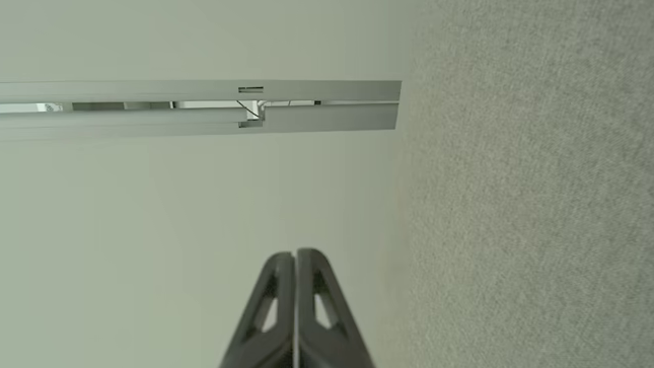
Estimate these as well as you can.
The z-distance from the camera to the point at (x=355, y=99) is thirty inches.
From the lens, the point at (x=88, y=133) is about twenty-seven inches away.
The point at (x=19, y=47) appears at a camera distance of twenty-five inches.
The point at (x=137, y=113) appears at a camera distance of twenty-eight inches.
Straight-line distance, the point at (x=137, y=113) to the point at (x=541, y=297): twenty-five inches.
The point at (x=541, y=297) is at a depth of nine inches.
